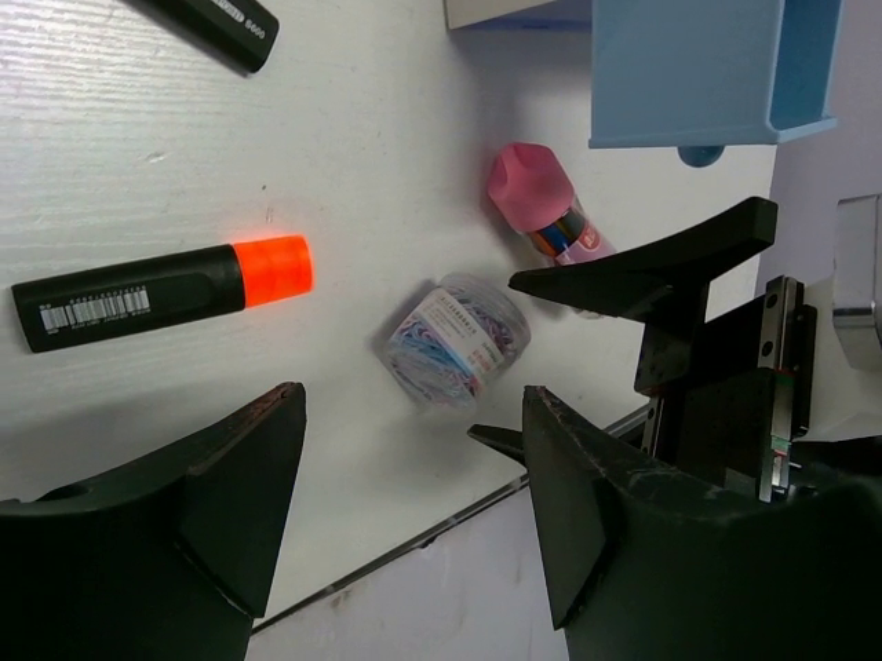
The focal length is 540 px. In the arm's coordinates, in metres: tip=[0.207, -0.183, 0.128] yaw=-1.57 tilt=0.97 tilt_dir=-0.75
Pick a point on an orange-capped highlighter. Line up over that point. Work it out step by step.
Orange-capped highlighter: at (145, 295)
Where the gripper would land: (228, 329)
Offset right in the picture ~ -0.035 m
Offset up in the picture ~ 0.021 m
Picture right, in the arm's axes = (cos(yaw), sin(yaw)) = (cos(-1.57), sin(-1.57)) = (0.001, -1.000)
Picture up, in the arm's axes = (-sin(yaw), cos(yaw)) = (1.000, 0.001)
Move = offset right * picture right + offset up * picture up = -0.035 * (0.001, -1.000) + 0.021 * (1.000, 0.001) = (0.021, 0.035) m
New position = tip + move = (0.207, -0.183) + (0.021, 0.035) = (0.228, -0.148) m
Distance to move = sqrt(0.021**2 + 0.035**2) = 0.041 m
Already lined up (within 0.02 m)? 0.041 >= 0.02, so no
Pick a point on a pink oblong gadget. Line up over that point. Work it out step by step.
Pink oblong gadget: at (531, 189)
Where the gripper would land: (228, 329)
Offset right in the picture ~ 0.161 m
Offset up in the picture ~ 0.060 m
Picture right, in the arm's axes = (cos(yaw), sin(yaw)) = (cos(-1.57), sin(-1.57)) = (0.001, -1.000)
Picture up, in the arm's axes = (-sin(yaw), cos(yaw)) = (1.000, 0.001)
Move = offset right * picture right + offset up * picture up = 0.161 * (0.001, -1.000) + 0.060 * (1.000, 0.001) = (0.060, -0.161) m
New position = tip + move = (0.207, -0.183) + (0.060, -0.161) = (0.267, -0.344) m
Distance to move = sqrt(0.060**2 + (-0.161)**2) = 0.172 m
Already lined up (within 0.02 m)? 0.172 >= 0.02, so no
